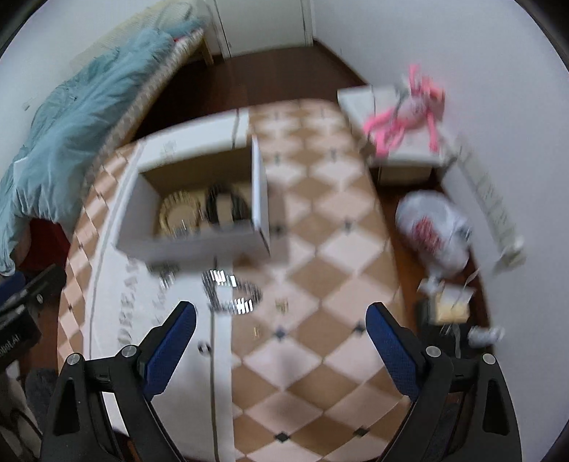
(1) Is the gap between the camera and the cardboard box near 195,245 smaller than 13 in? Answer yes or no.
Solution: Yes.
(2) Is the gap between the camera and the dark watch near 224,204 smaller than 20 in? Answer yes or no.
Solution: Yes.
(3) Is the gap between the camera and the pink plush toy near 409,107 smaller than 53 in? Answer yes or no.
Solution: Yes.
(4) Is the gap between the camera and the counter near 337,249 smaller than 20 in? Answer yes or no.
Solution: Yes.
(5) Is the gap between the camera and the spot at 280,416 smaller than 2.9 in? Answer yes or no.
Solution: No.
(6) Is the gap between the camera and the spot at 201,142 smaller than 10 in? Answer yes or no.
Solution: No.
